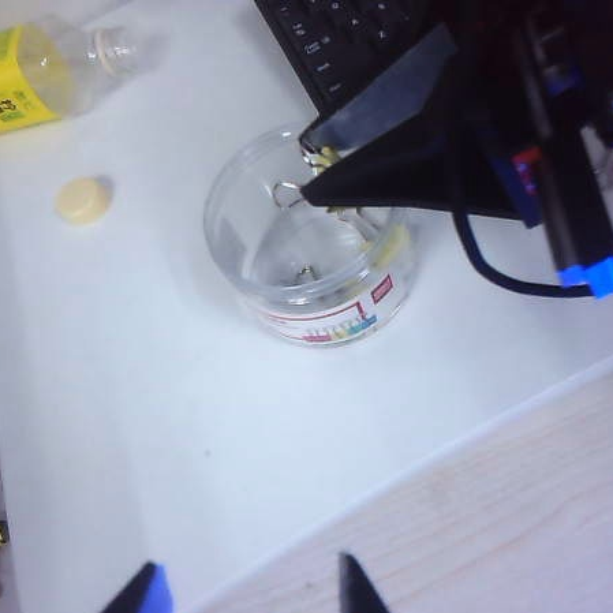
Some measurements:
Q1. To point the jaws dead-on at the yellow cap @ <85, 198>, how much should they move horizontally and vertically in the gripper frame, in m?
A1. The gripper should go 0.148 metres to the left and 0.047 metres down.

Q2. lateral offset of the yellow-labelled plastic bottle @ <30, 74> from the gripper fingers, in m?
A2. It's 0.192 metres to the left.

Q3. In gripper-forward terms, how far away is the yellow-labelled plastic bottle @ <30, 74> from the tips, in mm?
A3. Close to 400 millimetres.

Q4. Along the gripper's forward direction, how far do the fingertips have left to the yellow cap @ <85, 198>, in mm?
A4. About 344 millimetres, forward only.

